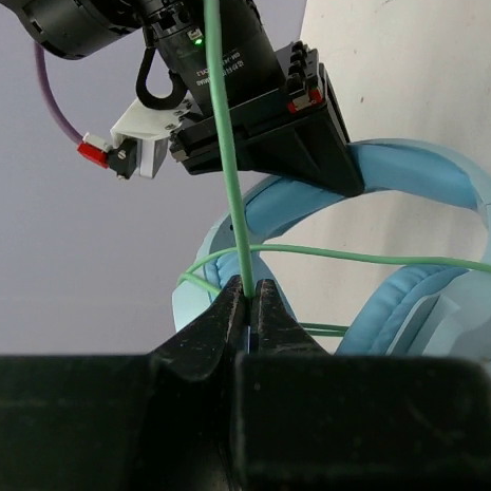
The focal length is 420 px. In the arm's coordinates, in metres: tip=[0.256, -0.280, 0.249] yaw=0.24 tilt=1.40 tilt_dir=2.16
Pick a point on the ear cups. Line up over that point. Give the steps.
Ear cups: at (415, 301)
Where the gripper would land: (389, 300)
Gap right in the image ≈ 0.010 m
Gap up in the image ≈ -0.001 m
Image right, in the arm's axes = (cos(yaw), sin(yaw)) = (cos(0.24), sin(0.24)) = (0.971, 0.238)
Image up, in the arm's axes = (-sin(yaw), cos(yaw)) = (-0.238, 0.971)
Move = gap right × image right + gap up × image up = 0.010 × (0.971, 0.238) + (-0.001) × (-0.238, 0.971) = (0.010, 0.001) m
Goal = tip + move = (0.256, -0.280) + (0.010, 0.001) = (0.266, -0.279) m
Length of the move = √(0.010² + 0.001²) = 0.010 m
Lined up to begin with (within 0.02 m)? 0.010 < 0.02, so yes
